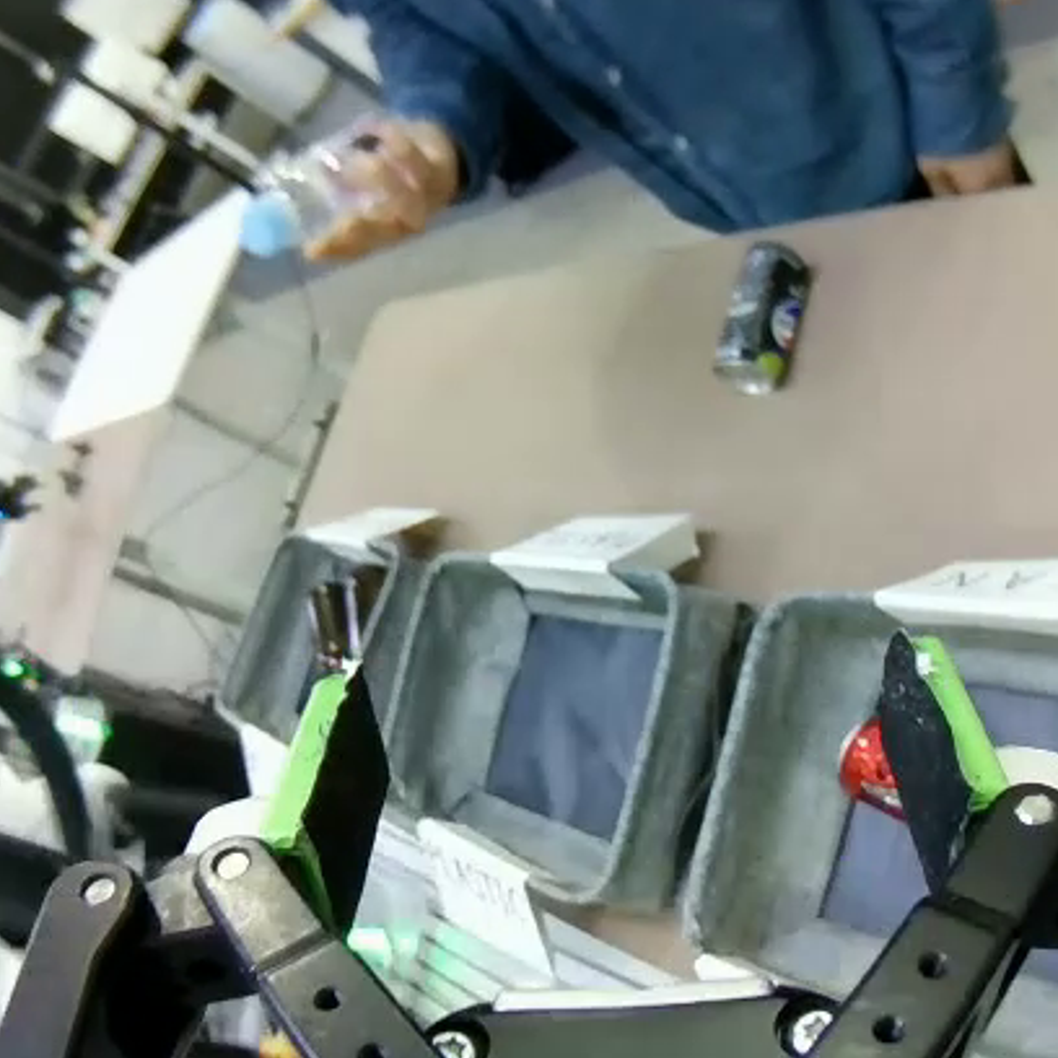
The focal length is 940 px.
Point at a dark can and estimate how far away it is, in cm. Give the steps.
Position in the image: (761, 312)
Edge pixels: (744, 392), (782, 244)
Apparent size = √((782 − 744)² + (392 − 244)²) = 153 px
True size ≈ 12.3 cm
Depth = focal length × true size ÷ apparent size = 940 × 12.3 ÷ 153 = 75.6 cm
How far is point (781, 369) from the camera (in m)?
0.724
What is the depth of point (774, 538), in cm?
67.3
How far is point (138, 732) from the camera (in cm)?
179.7
